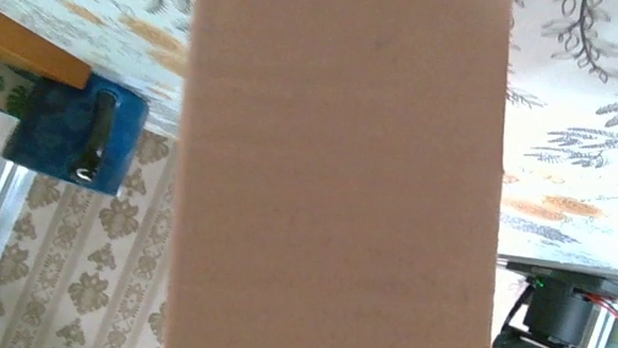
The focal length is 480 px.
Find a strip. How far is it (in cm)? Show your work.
Position in the image: (338, 201)
Edge pixels: (176, 201), (497, 225)
Size in the image = sqrt((497 - 176)**2 + (225 - 201)**2) = 322 px
True size ~ 3.8 cm
Distance = focal length * true size / size in the image = 480 * 3.8 / 322 = 5.7 cm
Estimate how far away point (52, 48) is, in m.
0.311
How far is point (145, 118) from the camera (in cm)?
40.5
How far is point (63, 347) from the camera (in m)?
0.793
